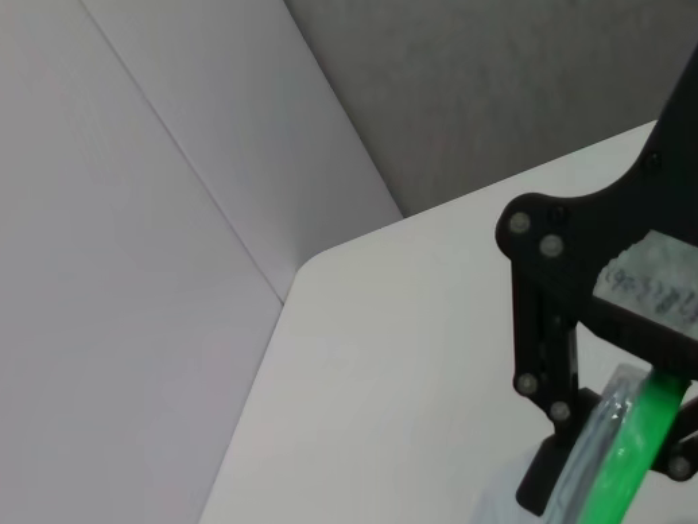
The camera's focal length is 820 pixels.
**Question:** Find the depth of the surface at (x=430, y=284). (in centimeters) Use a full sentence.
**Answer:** In this image, the depth of the surface at (x=430, y=284) is roughly 64.3 centimetres.

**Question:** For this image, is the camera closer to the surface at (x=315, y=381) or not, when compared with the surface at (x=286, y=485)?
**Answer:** No.

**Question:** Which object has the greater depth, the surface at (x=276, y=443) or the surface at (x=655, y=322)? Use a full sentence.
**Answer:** Of the pair the surface at (x=276, y=443) and the surface at (x=655, y=322), the one farther out is the surface at (x=276, y=443).

